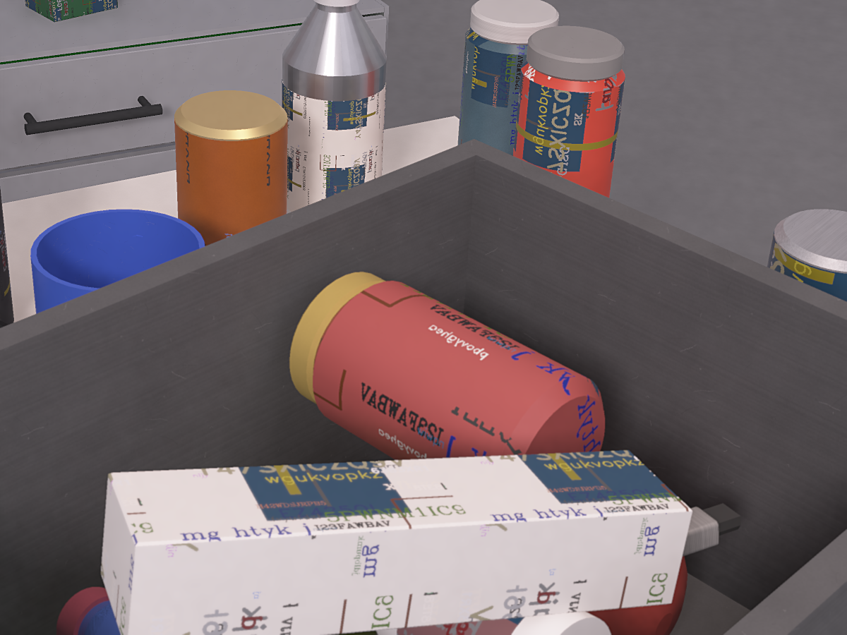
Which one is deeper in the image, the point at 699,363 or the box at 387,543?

The point at 699,363

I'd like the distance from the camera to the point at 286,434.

27.6 inches

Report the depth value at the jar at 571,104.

36.2 inches

